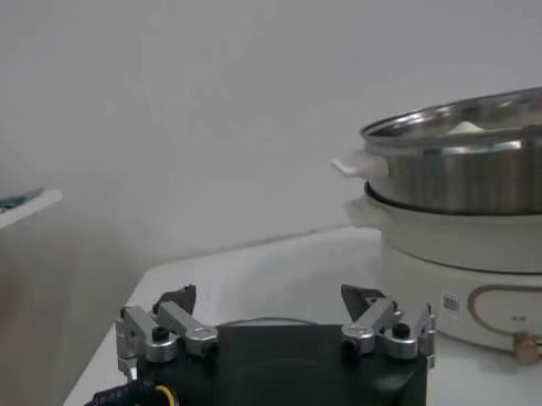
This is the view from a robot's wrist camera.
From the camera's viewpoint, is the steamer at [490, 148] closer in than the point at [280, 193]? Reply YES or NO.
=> YES
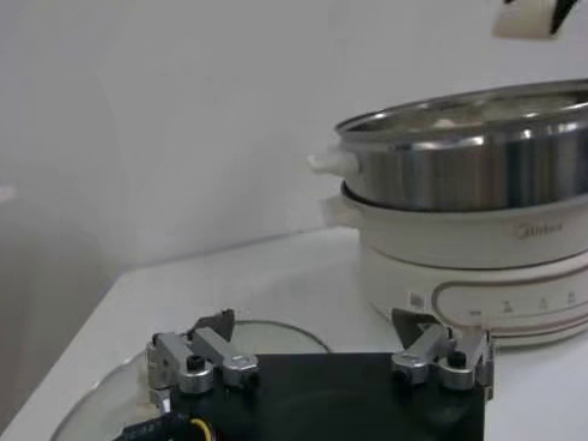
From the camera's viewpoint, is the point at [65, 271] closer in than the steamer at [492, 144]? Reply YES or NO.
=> NO
